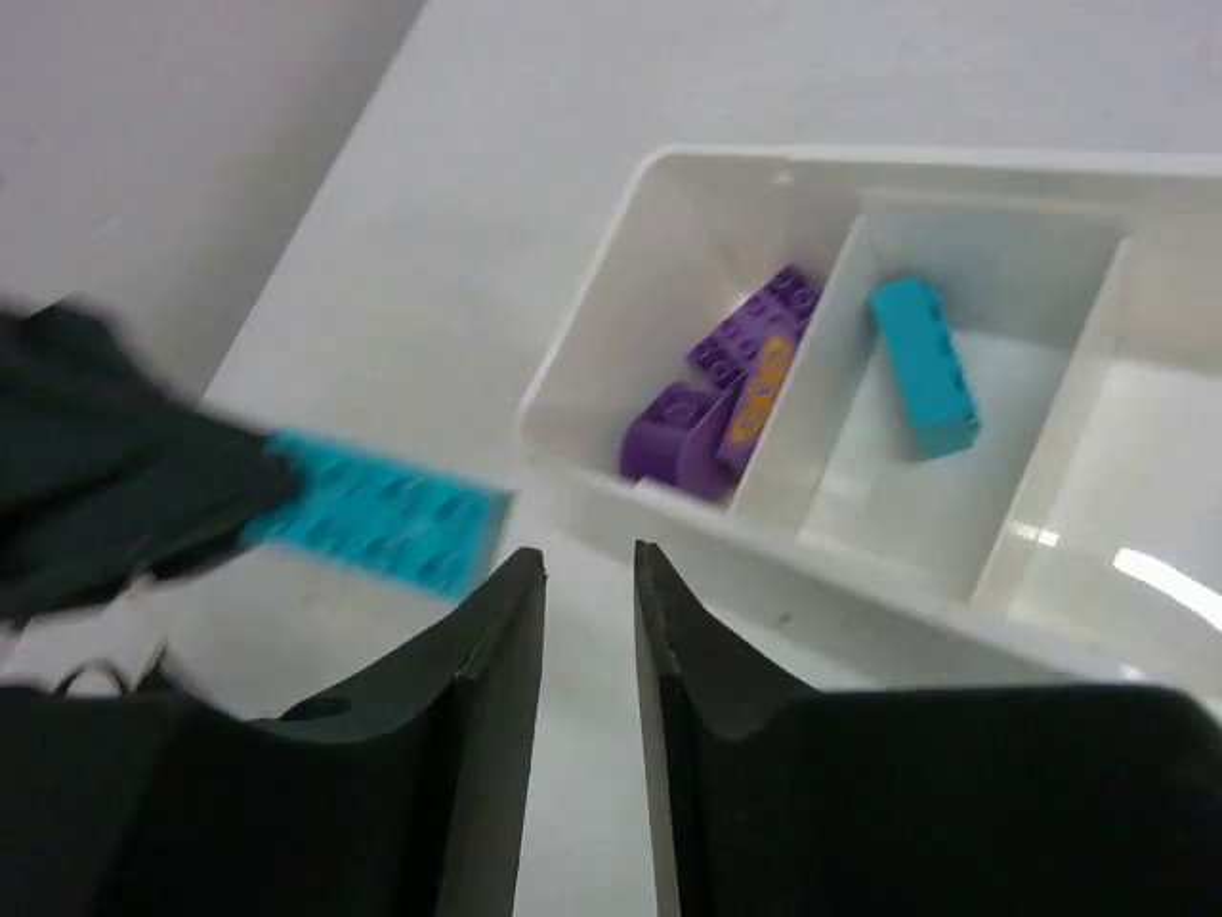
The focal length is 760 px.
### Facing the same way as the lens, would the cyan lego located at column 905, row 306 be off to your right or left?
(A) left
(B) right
B

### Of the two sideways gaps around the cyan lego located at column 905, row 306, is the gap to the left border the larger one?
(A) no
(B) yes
B

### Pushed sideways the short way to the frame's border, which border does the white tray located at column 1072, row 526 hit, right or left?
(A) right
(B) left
A

